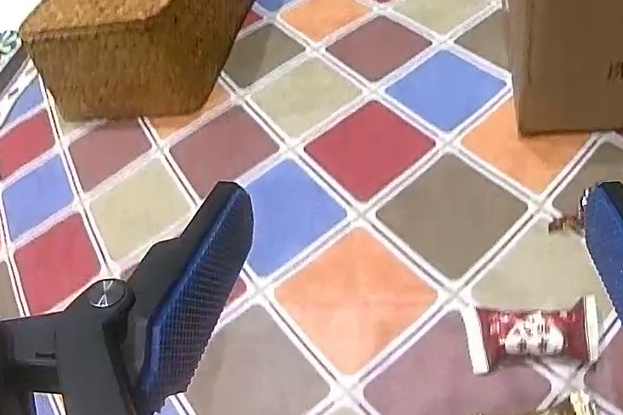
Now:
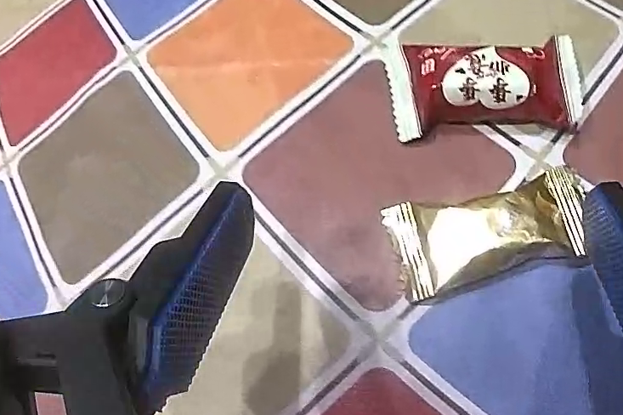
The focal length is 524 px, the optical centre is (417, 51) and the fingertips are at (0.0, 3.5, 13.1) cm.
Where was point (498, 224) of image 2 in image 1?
out of view
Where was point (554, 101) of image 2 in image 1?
[579, 349]
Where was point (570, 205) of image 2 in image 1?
out of view
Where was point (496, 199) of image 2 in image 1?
[537, 414]
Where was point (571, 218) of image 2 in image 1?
out of view
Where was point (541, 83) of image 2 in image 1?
[571, 339]
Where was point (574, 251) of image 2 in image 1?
out of view
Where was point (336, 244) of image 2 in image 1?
out of view
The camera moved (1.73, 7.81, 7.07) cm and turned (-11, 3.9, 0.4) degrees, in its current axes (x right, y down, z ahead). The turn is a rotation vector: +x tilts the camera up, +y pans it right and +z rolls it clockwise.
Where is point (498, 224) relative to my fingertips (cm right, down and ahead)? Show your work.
Match in image 1: out of view, so can't triangulate
Depth ≈ 13.8 cm
Right of the camera ≈ 2.2 cm
Down from the camera ≈ 4.8 cm
From the fingertips = (right, down, depth) - fingertips = (2.2, 4.8, 13.8) - (0.0, 3.5, 13.1) = (2.2, 1.3, 0.7) cm
Between the fingers? maybe
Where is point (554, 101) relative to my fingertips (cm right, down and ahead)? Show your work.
Match in image 1: (579, 349)
Lens distortion: too large to triangulate
Depth ≈ 15.9 cm
Right of the camera ≈ 4.3 cm
Down from the camera ≈ 1.6 cm
From the fingertips = (right, down, depth) - fingertips = (4.3, 1.6, 15.9) - (0.0, 3.5, 13.1) = (4.3, -1.9, 2.8) cm
Between the fingers? no
